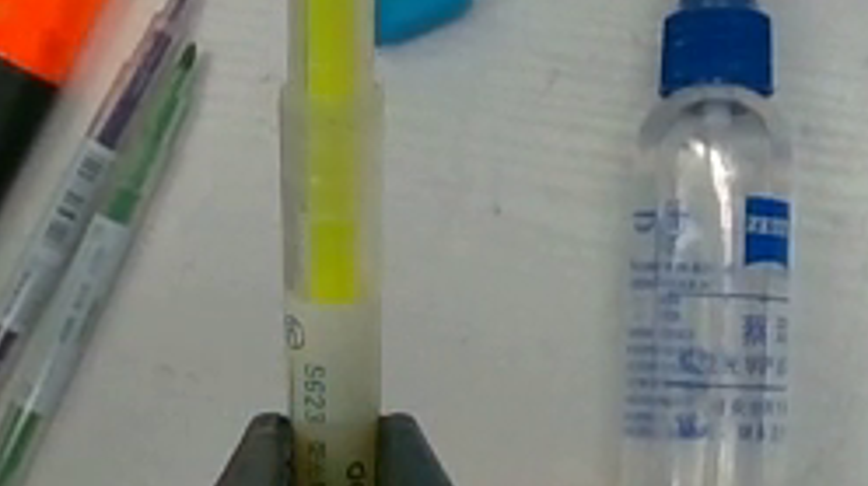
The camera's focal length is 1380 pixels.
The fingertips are 16 centimeters off the table.
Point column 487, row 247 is 0 centimeters above the table.
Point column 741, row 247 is 3 centimeters above the table.
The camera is 30 centimeters above the table.
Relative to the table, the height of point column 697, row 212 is 3 centimeters.
